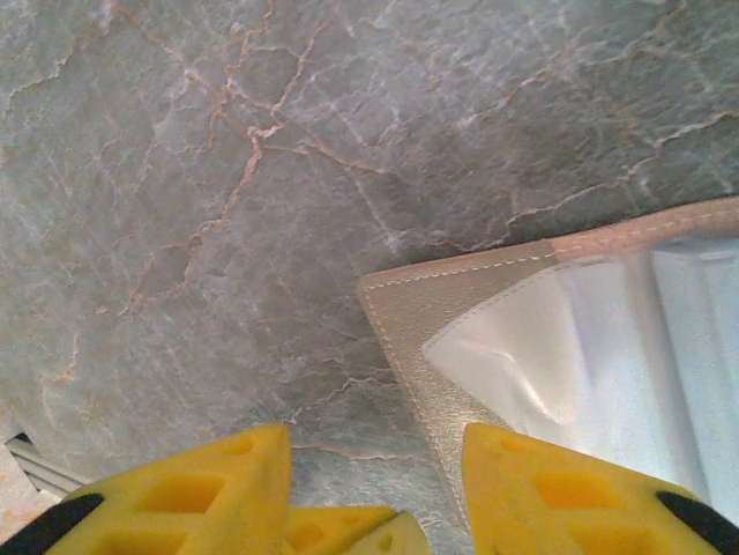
Measured from the camera, point column 492, row 497 is 0.07 m away.
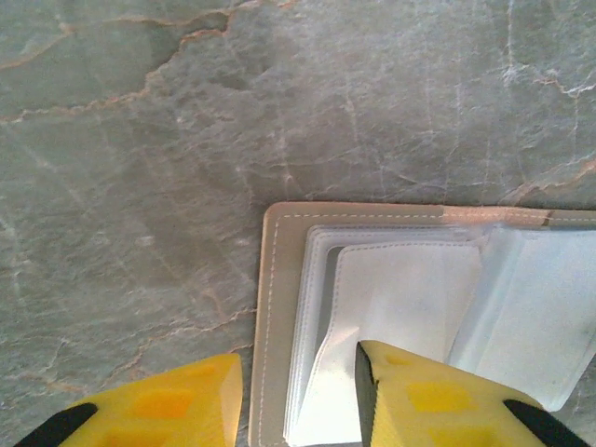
Measured from the camera, point column 548, row 16 is 0.10 m away.
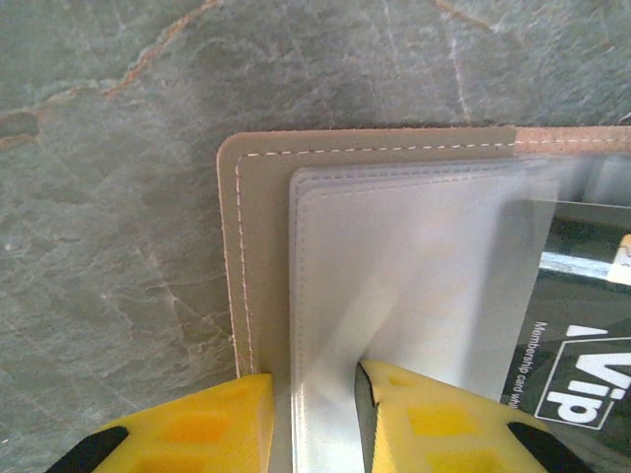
Measured from the camera, point column 330, row 210 is 0.08 m away.
